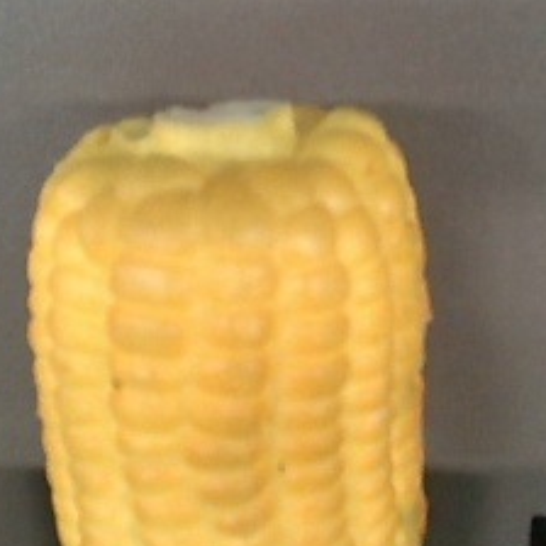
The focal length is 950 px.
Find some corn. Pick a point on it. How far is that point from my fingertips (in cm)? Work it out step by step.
Where the fingertips would meet: at (260, 537), depth ≈ 16.4 cm
Corn: at (232, 310), depth ≈ 9.7 cm
Ahead = object depth − fingertip depth = 9.7 − 16.4 = -6.7 cm
Right of the fingertips ≈ 0.2 cm
Down from the fingertips ≈ -4.8 cm
Straight-line distance = √(ahead² + right² + down²) = √((-6.7)² + 0.2² + (-4.8)²) = 8.2 cm
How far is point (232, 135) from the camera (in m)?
0.106
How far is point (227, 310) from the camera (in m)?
0.097
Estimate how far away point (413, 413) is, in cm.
11.2
